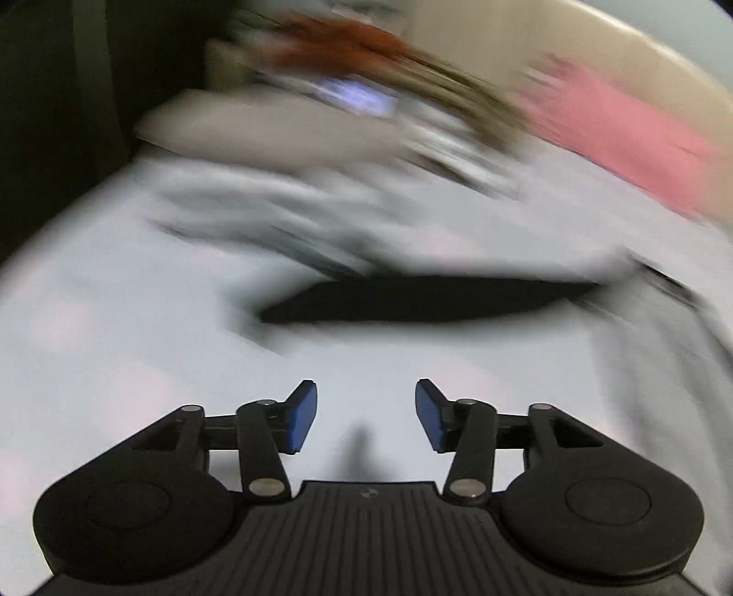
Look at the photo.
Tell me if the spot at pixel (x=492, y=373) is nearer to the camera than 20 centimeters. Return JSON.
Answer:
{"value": false}
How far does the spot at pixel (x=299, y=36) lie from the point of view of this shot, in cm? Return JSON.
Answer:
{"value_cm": 45.4}
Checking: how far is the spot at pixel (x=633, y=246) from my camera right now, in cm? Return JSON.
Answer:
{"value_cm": 48.7}
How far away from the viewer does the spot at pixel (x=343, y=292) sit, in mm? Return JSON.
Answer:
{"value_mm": 320}
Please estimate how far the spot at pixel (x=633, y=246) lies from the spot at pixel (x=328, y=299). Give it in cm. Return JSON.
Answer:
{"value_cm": 56.3}
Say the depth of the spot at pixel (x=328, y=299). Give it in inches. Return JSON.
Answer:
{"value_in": 12.3}
